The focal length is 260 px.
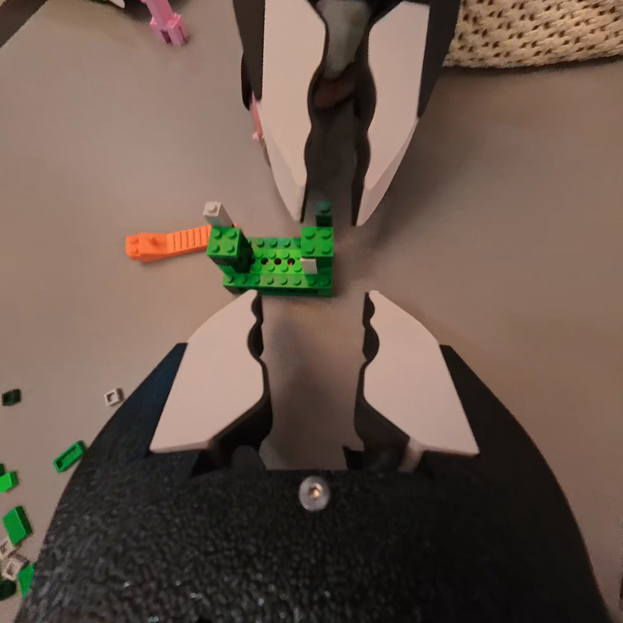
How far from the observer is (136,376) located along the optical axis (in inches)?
6.24

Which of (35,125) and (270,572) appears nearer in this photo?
(270,572)

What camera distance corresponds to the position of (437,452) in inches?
2.39

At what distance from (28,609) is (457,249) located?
20.4cm

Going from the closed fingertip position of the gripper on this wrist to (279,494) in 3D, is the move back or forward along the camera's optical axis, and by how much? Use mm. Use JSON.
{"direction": "back", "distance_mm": 95}

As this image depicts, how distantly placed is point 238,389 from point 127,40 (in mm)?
358

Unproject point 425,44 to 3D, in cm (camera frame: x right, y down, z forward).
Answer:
(5.1, -11.9, 11.7)

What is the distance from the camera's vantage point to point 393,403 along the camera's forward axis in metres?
0.071

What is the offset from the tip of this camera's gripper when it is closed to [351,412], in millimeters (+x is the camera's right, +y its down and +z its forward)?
(22, 65, 1)

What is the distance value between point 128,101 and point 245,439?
29.7cm

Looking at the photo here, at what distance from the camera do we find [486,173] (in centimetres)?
17.9

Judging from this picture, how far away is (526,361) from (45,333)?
0.294 meters

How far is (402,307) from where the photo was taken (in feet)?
0.521

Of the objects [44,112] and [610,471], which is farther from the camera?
[44,112]

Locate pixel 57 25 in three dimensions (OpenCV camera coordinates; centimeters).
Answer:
(-25.1, -28.3, 25.9)

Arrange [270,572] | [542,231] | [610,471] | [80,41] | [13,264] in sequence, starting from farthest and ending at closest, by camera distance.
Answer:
[80,41] > [13,264] > [542,231] > [610,471] > [270,572]

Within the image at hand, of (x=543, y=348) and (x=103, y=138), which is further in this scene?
(x=103, y=138)

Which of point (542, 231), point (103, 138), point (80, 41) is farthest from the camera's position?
point (80, 41)

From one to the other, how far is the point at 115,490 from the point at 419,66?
18.4cm

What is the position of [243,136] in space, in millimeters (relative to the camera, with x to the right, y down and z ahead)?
(-53, -137, 204)

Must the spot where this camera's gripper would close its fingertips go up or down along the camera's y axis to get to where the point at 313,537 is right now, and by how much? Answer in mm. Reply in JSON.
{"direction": "down", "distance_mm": 47}

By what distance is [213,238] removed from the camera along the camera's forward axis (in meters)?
0.136

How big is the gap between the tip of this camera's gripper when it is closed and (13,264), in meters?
0.219

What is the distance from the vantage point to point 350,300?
0.533 ft

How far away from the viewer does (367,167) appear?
0.427 ft

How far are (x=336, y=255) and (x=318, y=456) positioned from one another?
119 millimetres

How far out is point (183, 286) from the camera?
0.173 m
